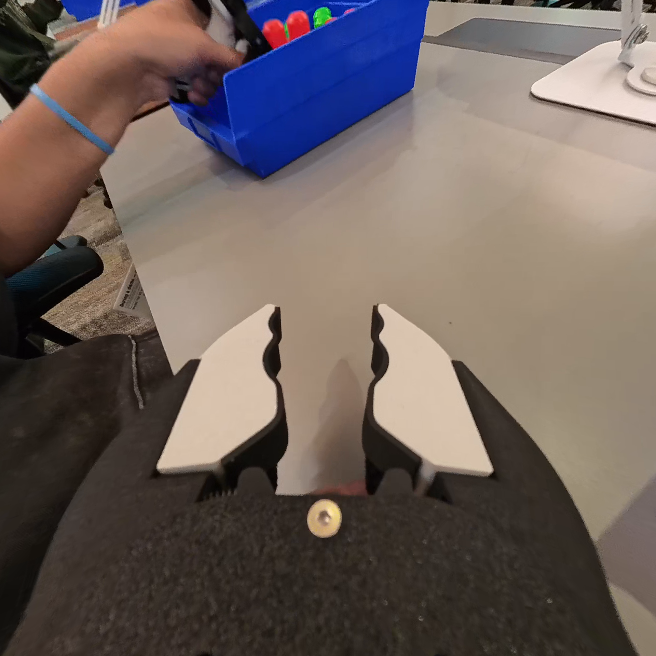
Between point (x=39, y=472) and point (x=33, y=219), the more distant from the lens is point (x=33, y=219).
Between point (x=327, y=76) and point (x=207, y=415), the more distant from the lens is point (x=327, y=76).
Between point (x=624, y=380) and point (x=577, y=90), the more distant from the lens is point (x=577, y=90).
